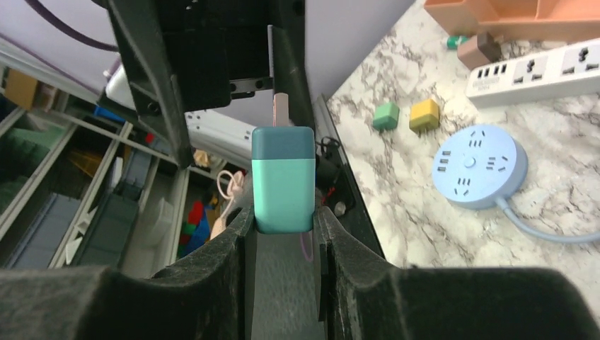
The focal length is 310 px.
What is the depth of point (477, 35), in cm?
44.2
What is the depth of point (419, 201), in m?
0.467
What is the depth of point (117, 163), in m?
2.357
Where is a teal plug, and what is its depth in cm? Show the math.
Location: (388, 111)
Endpoints: (383, 129), (388, 103)
Apparent size = √((388 - 383)² + (129 - 103)²) = 26 px
True size ≈ 5.0 cm
Depth = focal length × true size / apparent size = 310 × 5.0 / 26 = 59.6 cm
